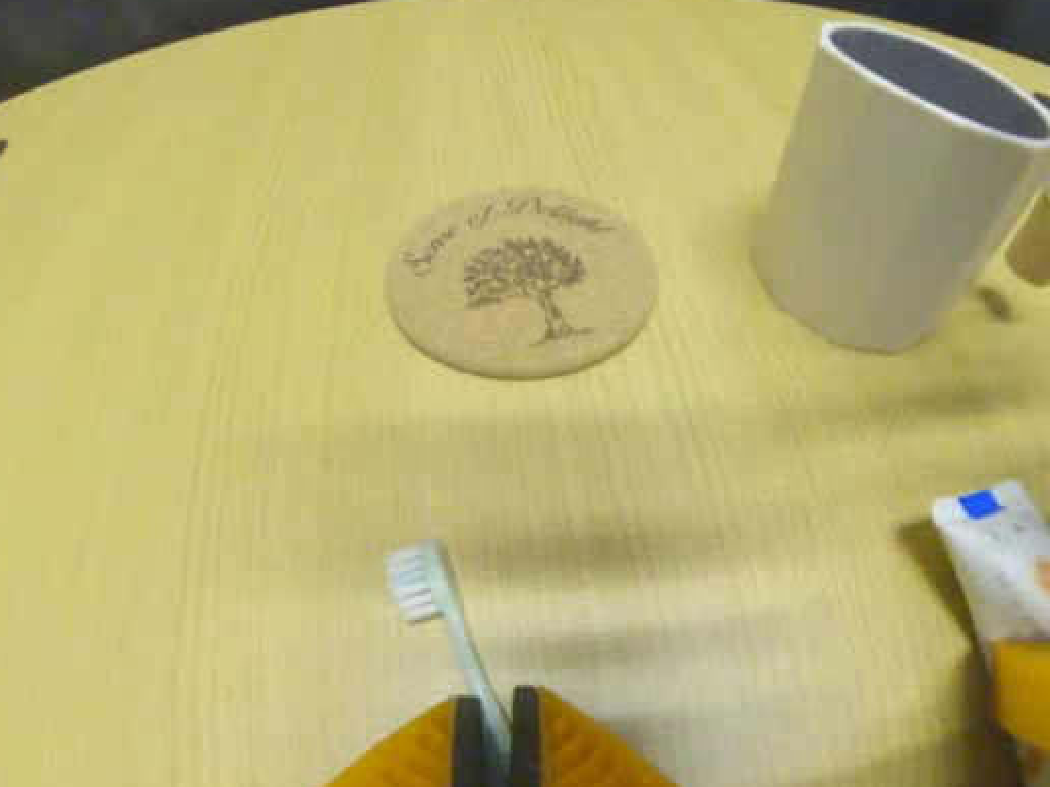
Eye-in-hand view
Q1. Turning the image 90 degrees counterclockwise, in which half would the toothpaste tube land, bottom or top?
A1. top

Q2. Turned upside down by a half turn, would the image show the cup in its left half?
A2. yes

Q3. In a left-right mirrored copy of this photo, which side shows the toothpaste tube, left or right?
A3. left

